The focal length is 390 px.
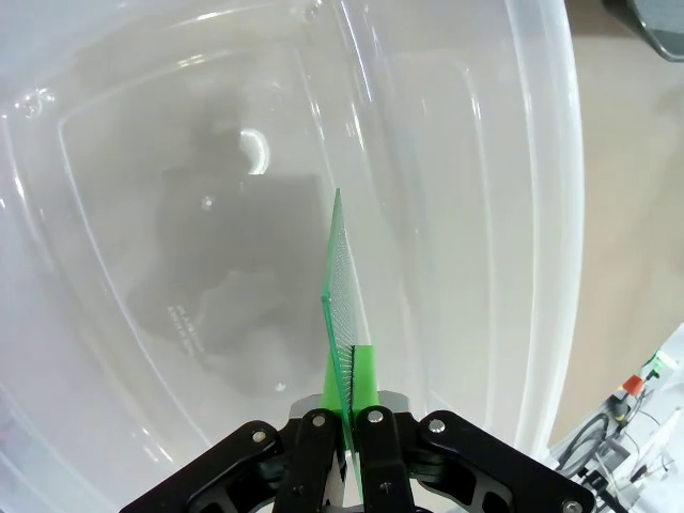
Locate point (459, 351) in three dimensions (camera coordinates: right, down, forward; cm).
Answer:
(8.1, 6.2, 25.7)

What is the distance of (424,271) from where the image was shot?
0.221 m

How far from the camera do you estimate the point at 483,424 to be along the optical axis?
306 millimetres

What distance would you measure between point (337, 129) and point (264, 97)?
0.123ft

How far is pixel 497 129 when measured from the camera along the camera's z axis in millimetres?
206

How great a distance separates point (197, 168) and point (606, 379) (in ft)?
1.605

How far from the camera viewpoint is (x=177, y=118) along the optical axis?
0.148 metres

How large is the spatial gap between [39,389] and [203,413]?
0.101 meters

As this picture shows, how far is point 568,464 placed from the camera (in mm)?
779

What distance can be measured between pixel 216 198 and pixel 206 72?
57 mm

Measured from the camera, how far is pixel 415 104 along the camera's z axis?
7.22 inches

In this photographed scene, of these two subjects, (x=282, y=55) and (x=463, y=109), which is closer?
(x=282, y=55)

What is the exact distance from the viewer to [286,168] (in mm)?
173

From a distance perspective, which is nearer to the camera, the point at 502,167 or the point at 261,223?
the point at 261,223

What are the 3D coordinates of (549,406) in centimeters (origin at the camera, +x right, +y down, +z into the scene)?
(21.6, 15.0, 34.4)

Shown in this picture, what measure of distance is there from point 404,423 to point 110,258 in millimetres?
145

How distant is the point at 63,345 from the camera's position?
0.162 metres

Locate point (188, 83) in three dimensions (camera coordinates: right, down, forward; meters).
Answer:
(-0.066, -0.076, 0.145)

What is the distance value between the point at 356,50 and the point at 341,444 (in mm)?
163

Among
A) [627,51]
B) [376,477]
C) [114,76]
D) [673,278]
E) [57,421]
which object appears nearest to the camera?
[376,477]

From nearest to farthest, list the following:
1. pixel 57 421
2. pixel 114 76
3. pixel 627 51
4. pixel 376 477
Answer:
pixel 376 477, pixel 114 76, pixel 57 421, pixel 627 51

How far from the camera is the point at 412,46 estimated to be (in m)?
0.172

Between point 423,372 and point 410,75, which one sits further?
point 423,372
